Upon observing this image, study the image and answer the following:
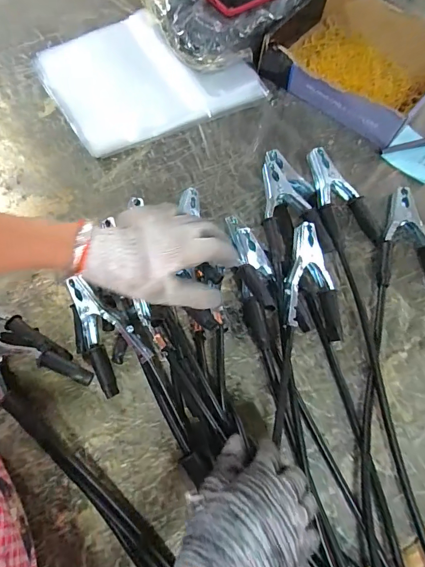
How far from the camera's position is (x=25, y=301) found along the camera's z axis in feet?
1.594

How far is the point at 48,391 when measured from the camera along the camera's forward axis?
18.00 inches

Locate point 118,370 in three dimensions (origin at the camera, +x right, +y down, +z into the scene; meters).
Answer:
(-0.118, 0.105, 0.465)

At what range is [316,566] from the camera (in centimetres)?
41.9

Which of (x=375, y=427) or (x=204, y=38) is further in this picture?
(x=204, y=38)

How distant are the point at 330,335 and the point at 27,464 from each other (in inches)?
15.28

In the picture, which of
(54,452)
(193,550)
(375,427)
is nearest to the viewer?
(193,550)

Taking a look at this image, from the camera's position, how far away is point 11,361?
0.457 m

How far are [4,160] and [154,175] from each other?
24.6 centimetres

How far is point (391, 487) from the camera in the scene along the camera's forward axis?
45.7 cm

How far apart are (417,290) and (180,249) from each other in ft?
1.142

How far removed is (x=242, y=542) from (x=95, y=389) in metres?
0.231

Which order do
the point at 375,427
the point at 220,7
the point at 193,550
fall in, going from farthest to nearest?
the point at 220,7 > the point at 375,427 > the point at 193,550

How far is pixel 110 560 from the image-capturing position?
409 mm

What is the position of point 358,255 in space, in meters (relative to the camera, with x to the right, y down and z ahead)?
(0.193, -0.041, 0.527)

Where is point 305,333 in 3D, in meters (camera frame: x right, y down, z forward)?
(0.113, 0.059, 0.495)

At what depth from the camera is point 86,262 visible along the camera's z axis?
0.308 m

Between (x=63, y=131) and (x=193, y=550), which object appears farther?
(x=63, y=131)

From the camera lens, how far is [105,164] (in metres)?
0.555

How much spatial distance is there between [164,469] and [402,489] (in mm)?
260

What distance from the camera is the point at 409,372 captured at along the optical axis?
0.489 meters

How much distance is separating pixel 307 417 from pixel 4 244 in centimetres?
38.2
